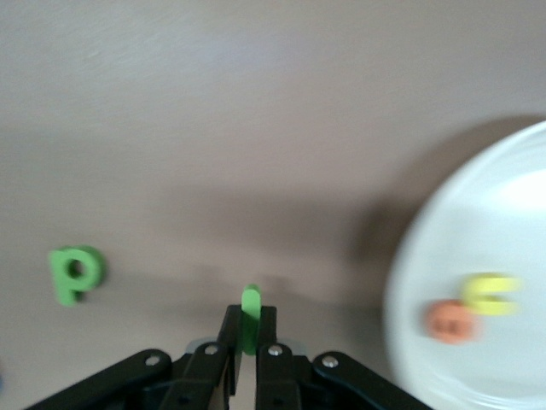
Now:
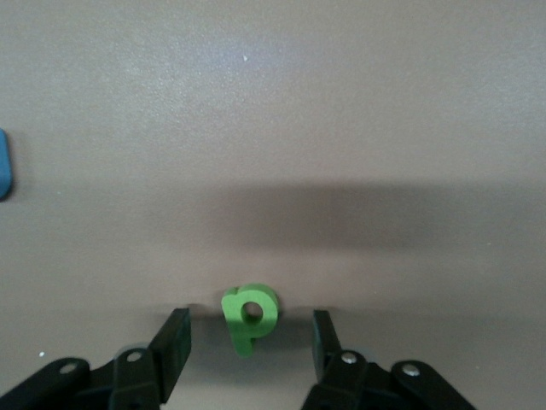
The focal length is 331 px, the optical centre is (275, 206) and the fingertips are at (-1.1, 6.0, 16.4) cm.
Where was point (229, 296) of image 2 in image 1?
[56, 252]
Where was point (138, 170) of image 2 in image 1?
out of view
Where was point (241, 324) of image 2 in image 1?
[63, 277]
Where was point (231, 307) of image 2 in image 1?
[57, 261]
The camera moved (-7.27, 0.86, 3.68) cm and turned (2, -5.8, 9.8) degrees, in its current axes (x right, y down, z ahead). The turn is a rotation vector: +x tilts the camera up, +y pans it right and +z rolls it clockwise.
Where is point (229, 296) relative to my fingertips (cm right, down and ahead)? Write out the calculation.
In image 1: (56, 252)
Lens distortion: small
Without the rotation = (56, 252) rotated by (-2, 5.8, -9.8) degrees = (111, 293)
Shift in x = 111 − 229 = -118 px
Pixels from centre = 111 − 275 = -164 px
Depth = (focal length × move right − pixels from centre × move ahead) / shift = (331 × (-7.27) − (-164) × 3.68) / (-118) = (-2406.37 − (-603.52)) / (-118) = -1802.85 / (-118) = 15.3 cm
Right of the camera = (x − centre x) × depth / focal length = (229 − 275) × 15.3 / 331 = -2.1 cm
Down from the camera = (y − centre y) × depth / focal length = (296 − 206) × 15.3 / 331 = 4.2 cm
From the fingertips = (right, down, depth) − fingertips = (-2.1, 4.2, 15.3) − (-1.1, 6.0, 16.4) = (-1.0, -1.8, -1.1) cm
Is that point where the fingertips would close? no
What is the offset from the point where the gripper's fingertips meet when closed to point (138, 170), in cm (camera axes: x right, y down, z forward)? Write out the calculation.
In image 1: out of view, so can't triangulate
Depth ≈ 14.8 cm
Right of the camera = (x − centre x) × depth / focal length = (138 − 275) × 14.8 / 331 = -6.1 cm
Down from the camera = (y − centre y) × depth / focal length = (170 − 206) × 14.8 / 331 = -1.6 cm
From the fingertips = (right, down, depth) − fingertips = (-6.1, -1.6, 14.8) − (-1.1, 6.0, 16.4) = (-5.0, -7.6, -1.6) cm
Is that point where the fingertips would close? no
